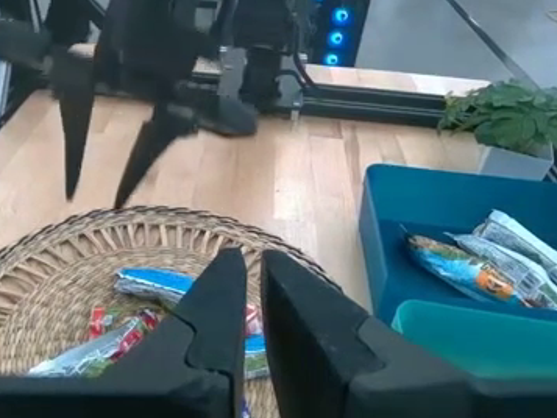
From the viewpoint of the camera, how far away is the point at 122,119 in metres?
0.711

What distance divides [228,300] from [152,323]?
342 millimetres

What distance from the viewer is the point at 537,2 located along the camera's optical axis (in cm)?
503.1

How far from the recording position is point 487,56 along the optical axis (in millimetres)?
3691

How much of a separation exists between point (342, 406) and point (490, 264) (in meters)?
0.494

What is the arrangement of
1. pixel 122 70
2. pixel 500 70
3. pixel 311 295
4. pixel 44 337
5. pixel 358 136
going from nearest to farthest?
pixel 311 295, pixel 122 70, pixel 44 337, pixel 358 136, pixel 500 70

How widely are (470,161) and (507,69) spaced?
3.249 meters

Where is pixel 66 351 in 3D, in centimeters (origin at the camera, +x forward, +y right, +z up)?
(37.9, -16.7, -11.2)

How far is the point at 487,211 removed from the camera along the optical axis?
1.964 ft

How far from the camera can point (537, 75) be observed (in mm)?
3634

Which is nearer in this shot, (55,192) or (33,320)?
(33,320)

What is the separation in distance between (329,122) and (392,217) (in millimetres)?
236

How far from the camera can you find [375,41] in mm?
3648

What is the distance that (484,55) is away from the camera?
3710mm

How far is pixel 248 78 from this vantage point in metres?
0.748

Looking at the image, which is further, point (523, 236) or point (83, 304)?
point (523, 236)

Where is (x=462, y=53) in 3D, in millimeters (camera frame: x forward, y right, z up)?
(3655, 1244, 1070)
